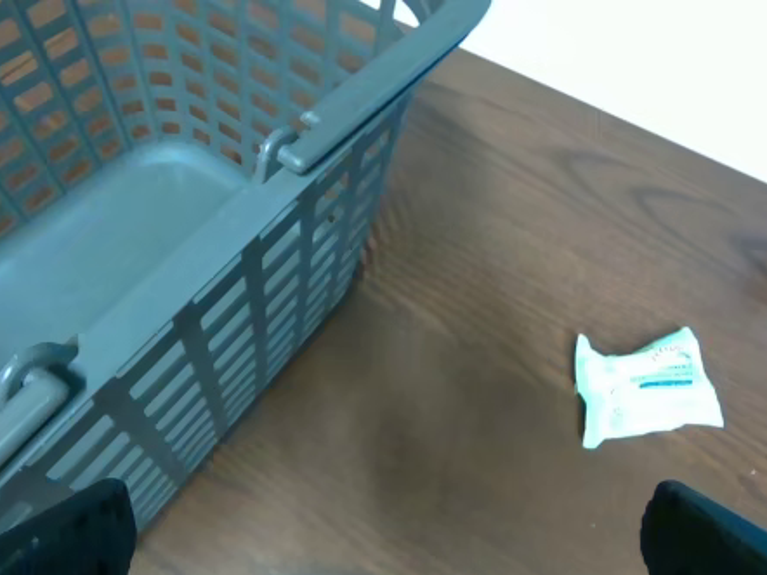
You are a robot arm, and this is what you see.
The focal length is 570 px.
The gap from the gripper tips to the packet at <648, 391> is around 39.3 centimetres.
